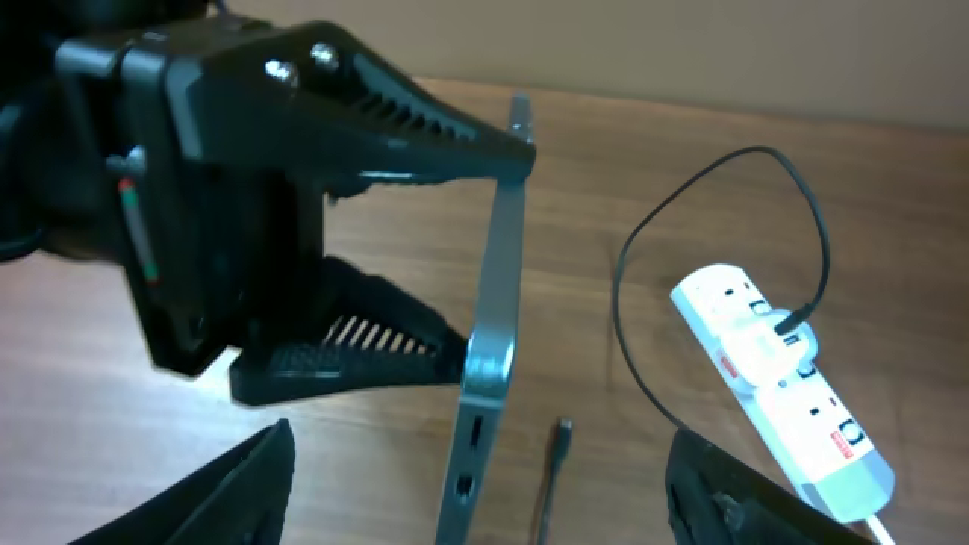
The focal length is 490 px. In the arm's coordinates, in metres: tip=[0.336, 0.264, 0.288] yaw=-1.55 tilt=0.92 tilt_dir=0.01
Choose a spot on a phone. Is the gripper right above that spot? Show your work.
Phone: pixel (483, 397)
Going straight down, the gripper lands at: (478, 451)
Offset right in the image ≈ 0.000 m
Offset up in the image ≈ 0.005 m
Image right, in the arm's axes = (cos(yaw), sin(yaw)) = (cos(-1.55), sin(-1.55)) = (0.021, -1.000)
Image up, in the arm's axes = (-sin(yaw), cos(yaw)) = (1.000, 0.021)
Move = offset right × image right + offset up × image up = 0.000 × (0.021, -1.000) + 0.005 × (1.000, 0.021) = (0.005, 0.000) m
New position = tip + move = (0.336, 0.264) + (0.005, 0.000) = (0.341, 0.264) m
Length of the move = √(0.005² + 0.000²) = 0.005 m
Lined up (within 0.02 m)? 0.005 < 0.02, so yes
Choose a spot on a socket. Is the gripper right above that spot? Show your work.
Socket: pixel (780, 385)
Going straight down, the gripper lands at: (478, 451)
Offset right in the image ≈ 0.233 m
Offset up in the image ≈ 0.085 m
Image right, in the arm's axes = (cos(yaw), sin(yaw)) = (cos(-1.55), sin(-1.55)) = (0.021, -1.000)
Image up, in the arm's axes = (-sin(yaw), cos(yaw)) = (1.000, 0.021)
Move = offset right × image right + offset up × image up = 0.233 × (0.021, -1.000) + 0.085 × (1.000, 0.021) = (0.090, -0.231) m
New position = tip + move = (0.336, 0.264) + (0.090, -0.231) = (0.426, 0.033) m
Length of the move = √(0.090² + (-0.231)²) = 0.248 m
Lined up (within 0.02 m)? 0.248 ≥ 0.02, so no
